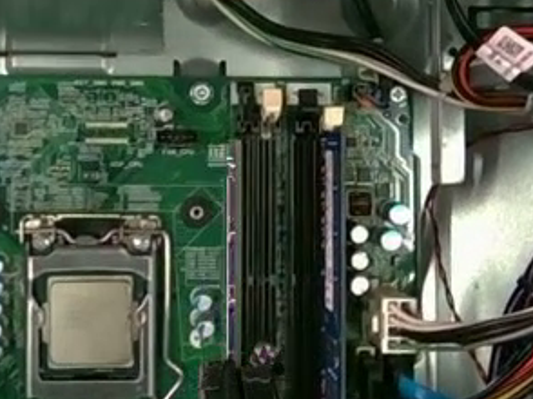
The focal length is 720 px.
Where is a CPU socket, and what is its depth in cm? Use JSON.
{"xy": [95, 330], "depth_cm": 25.3}
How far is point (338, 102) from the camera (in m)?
0.266
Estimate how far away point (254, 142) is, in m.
0.257
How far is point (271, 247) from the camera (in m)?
0.258
